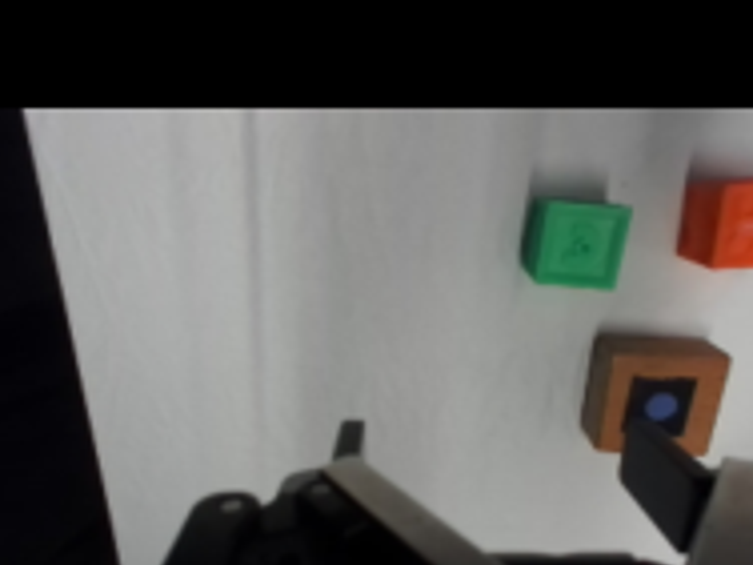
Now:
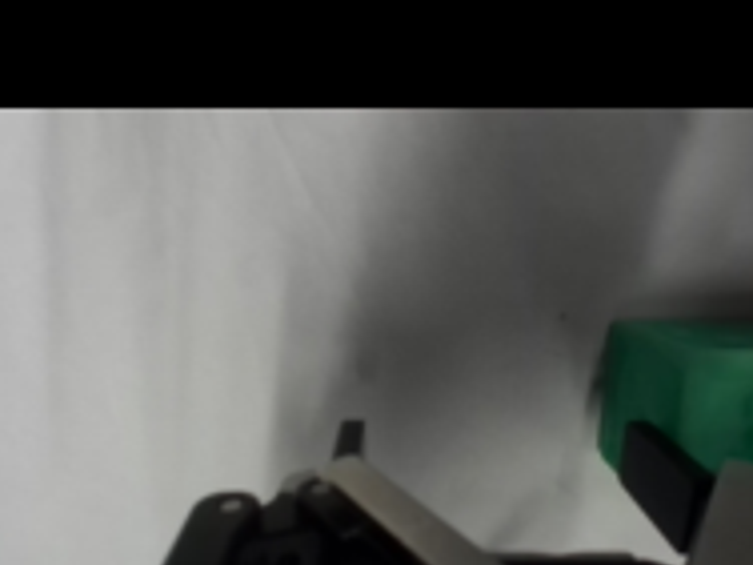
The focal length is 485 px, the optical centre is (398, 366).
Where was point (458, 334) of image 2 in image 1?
[570, 197]
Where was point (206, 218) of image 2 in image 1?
[443, 149]
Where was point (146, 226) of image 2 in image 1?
[412, 157]
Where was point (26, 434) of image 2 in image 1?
[347, 275]
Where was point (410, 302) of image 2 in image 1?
[546, 182]
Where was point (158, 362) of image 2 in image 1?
[416, 228]
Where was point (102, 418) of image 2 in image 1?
[387, 262]
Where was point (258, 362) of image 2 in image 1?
[468, 223]
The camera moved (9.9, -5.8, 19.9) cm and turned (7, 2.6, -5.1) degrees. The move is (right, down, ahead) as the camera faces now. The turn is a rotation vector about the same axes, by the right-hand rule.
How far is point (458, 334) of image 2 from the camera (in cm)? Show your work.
Match in image 1: (570, 197)
Lens distortion: small
With the camera's turn undone = (570, 197) rotated by (-7, -2.6, 5.1) degrees = (552, 277)
Shift in x = 552 - 458 = 94 px
Pixels from centre = 552 - 398 = 154 px
Depth = (focal length × move right - pixels from centre × move ahead) / shift = (485 × 9.9 - 154 × 19.9) / 94 = (4801.5 - 3064.6) / 94 = 1736.9 / 94 = 18.5 cm
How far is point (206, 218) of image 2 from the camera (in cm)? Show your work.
Match in image 1: (443, 149)
Lens distortion: small
With the camera's turn undone = (443, 149) rotated by (-7, -2.6, 5.1) degrees = (435, 221)
Shift in x = 435 - 206 = 229 px
Pixels from centre = 435 - 398 = 37 px
Depth = (focal length × move right - pixels from centre × move ahead) / shift = (485 × 9.9 - 37 × 19.9) / 229 = (4801.5 - 736.3) / 229 = 4065.2 / 229 = 17.8 cm
